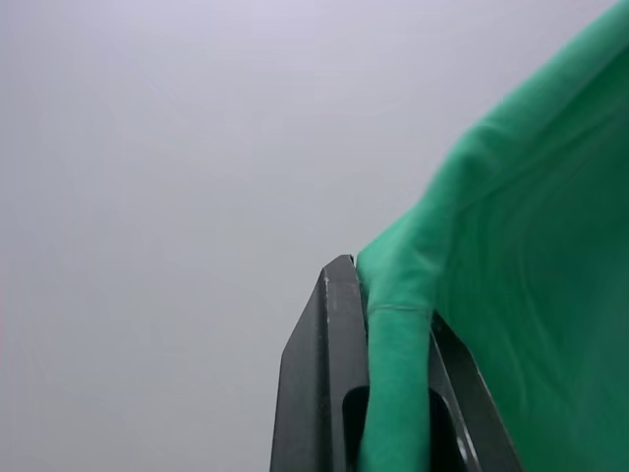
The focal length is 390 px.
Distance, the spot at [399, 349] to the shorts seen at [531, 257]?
about 6.5 centimetres
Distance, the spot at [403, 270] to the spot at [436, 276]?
about 0.7 centimetres
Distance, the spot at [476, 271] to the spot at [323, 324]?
about 5.0 centimetres
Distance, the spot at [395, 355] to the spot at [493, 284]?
about 5.3 centimetres
